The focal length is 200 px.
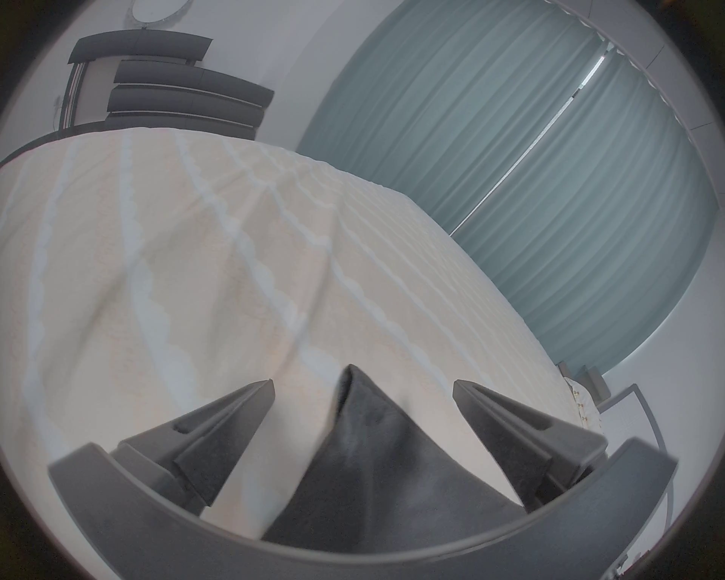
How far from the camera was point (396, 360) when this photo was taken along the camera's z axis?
0.149 m

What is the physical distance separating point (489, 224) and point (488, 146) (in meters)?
0.510

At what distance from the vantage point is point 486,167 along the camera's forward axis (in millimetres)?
977

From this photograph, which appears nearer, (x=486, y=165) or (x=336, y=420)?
(x=336, y=420)

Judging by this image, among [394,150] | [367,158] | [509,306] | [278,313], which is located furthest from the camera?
[367,158]

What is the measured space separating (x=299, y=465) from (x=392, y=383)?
3.21 inches

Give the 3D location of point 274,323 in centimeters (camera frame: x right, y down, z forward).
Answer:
(-5.1, 2.0, 10.9)

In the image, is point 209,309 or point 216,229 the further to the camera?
point 216,229

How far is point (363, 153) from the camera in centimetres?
135.8

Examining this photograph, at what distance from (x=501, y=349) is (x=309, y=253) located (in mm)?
382

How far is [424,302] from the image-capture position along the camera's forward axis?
24.3 cm

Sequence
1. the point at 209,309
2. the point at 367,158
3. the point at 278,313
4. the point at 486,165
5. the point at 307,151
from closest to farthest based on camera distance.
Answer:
the point at 209,309 → the point at 278,313 → the point at 486,165 → the point at 367,158 → the point at 307,151

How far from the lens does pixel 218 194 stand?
0.475 ft

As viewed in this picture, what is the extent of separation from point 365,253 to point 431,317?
0.112m

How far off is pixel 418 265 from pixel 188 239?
30.6cm

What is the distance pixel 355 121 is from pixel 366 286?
1.762m

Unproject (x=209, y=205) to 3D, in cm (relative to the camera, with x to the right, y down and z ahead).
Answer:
(-12.7, -7.0, 13.0)

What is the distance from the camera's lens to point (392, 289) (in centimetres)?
21.8

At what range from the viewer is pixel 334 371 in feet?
0.368

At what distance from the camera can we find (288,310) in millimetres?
121

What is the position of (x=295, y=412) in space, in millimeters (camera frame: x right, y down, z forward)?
(-32, 61, 84)

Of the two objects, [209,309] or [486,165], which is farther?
[486,165]

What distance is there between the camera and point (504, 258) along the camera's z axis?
1.093 m
